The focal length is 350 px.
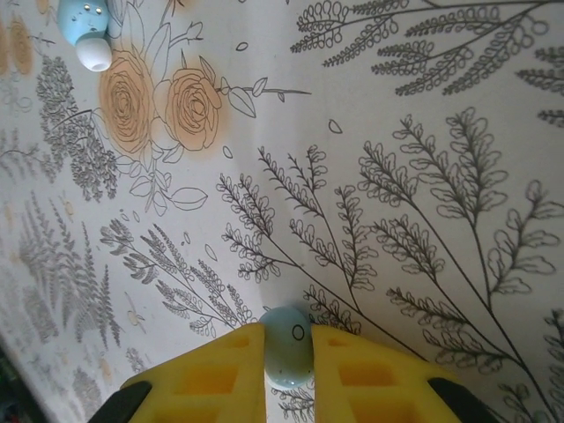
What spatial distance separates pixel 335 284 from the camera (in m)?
0.091

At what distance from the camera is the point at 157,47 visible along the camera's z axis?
0.378ft

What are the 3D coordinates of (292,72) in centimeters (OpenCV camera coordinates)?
(0.2, -3.5, 8.6)

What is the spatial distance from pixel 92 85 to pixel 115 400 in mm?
136

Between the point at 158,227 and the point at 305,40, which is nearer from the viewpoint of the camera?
the point at 305,40

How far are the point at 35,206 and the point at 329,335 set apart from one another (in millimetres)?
230

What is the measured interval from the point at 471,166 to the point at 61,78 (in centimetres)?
18.2

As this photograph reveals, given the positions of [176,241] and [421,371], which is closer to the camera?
[421,371]

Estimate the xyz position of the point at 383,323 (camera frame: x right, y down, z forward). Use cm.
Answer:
(2.5, 2.8, 8.5)

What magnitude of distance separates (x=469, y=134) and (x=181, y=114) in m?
0.087

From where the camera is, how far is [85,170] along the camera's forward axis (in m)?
0.169

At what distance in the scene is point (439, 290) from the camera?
75 millimetres

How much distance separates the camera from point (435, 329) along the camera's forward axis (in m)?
0.077

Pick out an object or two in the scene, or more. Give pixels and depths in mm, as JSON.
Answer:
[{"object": "small pale blue earbud", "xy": [286, 332], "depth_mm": 94}]

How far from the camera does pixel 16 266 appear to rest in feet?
0.959

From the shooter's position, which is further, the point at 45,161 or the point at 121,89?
the point at 45,161

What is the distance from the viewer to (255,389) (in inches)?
2.47

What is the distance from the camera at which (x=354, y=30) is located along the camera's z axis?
0.074m
